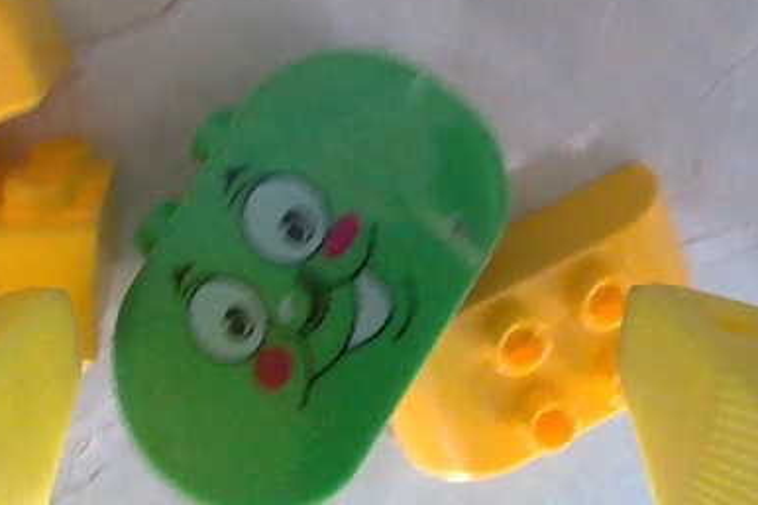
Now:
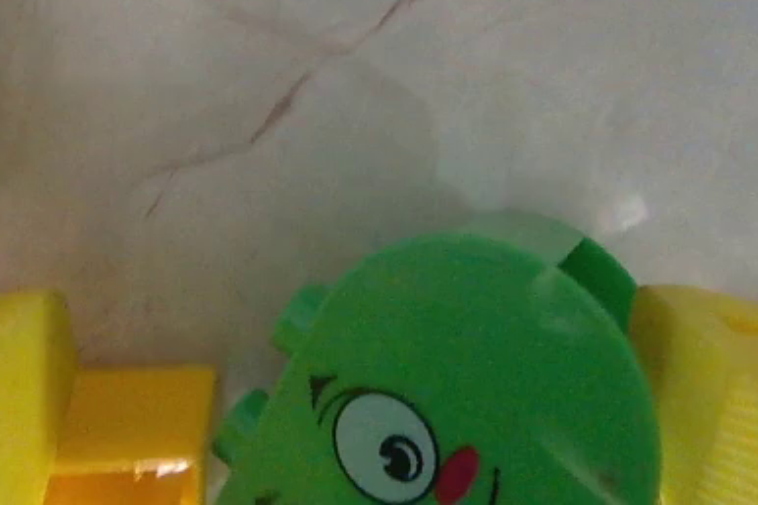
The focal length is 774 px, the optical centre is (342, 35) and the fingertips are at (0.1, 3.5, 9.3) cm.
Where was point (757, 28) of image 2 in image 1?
out of view
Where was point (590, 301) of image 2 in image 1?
[453, 94]
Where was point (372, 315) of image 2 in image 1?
[278, 116]
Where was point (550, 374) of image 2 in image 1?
[420, 149]
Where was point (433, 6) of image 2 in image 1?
out of view
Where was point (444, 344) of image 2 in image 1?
[337, 134]
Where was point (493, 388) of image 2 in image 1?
[375, 164]
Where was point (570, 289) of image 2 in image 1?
[437, 86]
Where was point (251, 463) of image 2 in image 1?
[169, 245]
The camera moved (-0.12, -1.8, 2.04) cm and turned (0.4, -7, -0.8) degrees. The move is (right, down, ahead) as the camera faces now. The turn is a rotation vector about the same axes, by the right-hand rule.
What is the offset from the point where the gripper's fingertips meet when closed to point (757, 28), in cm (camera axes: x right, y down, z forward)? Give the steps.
In image 1: out of view, so can't triangulate
Depth by eye ≈ 11.3 cm
Right of the camera = (x - centre x) · depth / focal length = (757 - 342) · 11.3 / 774 = 6.1 cm
Down from the camera = (y - centre y) · depth / focal length = (28 - 35) · 11.3 / 774 = -0.1 cm
Offset = (right, down, depth) - fingertips = (6.1, -0.1, 11.3) - (0.1, 3.5, 9.3) = (6.0, -3.6, 2.0) cm
Would the fingertips close on that exact spot? no
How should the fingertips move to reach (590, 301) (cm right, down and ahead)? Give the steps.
In image 1: (453, 94)
Lens distortion: small
With the camera's turn undone = (453, 94) rotated by (-0.4, 7, 0.8) degrees = (551, 103)
Disparity in y = 103 - 301 = -198 px
Pixels from centre = 103 - 35 = 68 px
Depth = (focal length · move down - pixels from centre · move ahead) / disparity = (774 · (-1.8) - 68 · 2.04) / (-198) = (-1393.2 - 138.72) / (-198) = -1531.92 / (-198) = 7.7 cm
Right of the camera = (x - centre x) · depth / focal length = (590 - 342) · 7.7 / 774 = 2.5 cm
Down from the camera = (y - centre y) · depth / focal length = (301 - 35) · 7.7 / 774 = 2.6 cm
Offset = (right, down, depth) - fingertips = (2.5, 2.6, 7.7) - (0.1, 3.5, 9.3) = (2.4, -0.9, -1.6) cm
Would the fingertips close on that exact spot? maybe
